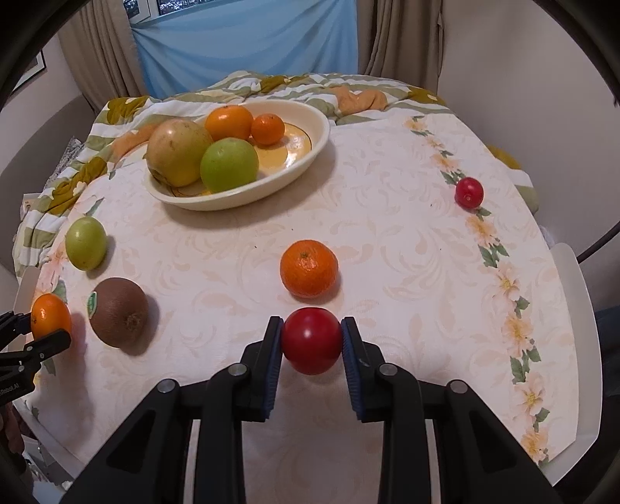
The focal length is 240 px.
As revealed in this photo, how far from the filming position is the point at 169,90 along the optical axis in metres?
1.022

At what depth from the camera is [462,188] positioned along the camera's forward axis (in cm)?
18.4

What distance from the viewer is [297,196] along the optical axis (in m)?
0.204

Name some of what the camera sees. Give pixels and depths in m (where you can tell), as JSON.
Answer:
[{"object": "green apple", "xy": [229, 164], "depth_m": 0.170}, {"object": "blue curtain", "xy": [247, 43]}, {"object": "yellowish apple", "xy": [178, 150], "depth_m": 0.166}, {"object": "pale flowered cloth", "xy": [388, 240], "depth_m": 0.177}, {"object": "small red fruit", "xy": [312, 340], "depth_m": 0.100}, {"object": "cream bowl", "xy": [310, 156], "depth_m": 0.180}]

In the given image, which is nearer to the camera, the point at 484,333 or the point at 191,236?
the point at 484,333

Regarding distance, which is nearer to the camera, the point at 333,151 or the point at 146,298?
the point at 146,298

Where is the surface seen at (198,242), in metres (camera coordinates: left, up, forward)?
(0.095, 0.019, 0.185)

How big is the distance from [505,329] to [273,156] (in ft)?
0.875

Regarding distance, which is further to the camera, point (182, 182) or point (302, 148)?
point (302, 148)

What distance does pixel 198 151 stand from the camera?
0.179 m

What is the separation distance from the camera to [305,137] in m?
0.243

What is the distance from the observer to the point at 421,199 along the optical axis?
7.78 inches

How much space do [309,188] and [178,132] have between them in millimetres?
133

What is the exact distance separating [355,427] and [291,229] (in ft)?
0.485

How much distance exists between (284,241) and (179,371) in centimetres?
12.4

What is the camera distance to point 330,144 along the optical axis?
9.69 inches

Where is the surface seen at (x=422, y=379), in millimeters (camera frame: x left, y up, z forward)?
(-70, -71, 124)

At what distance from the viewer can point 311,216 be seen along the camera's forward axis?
191 millimetres
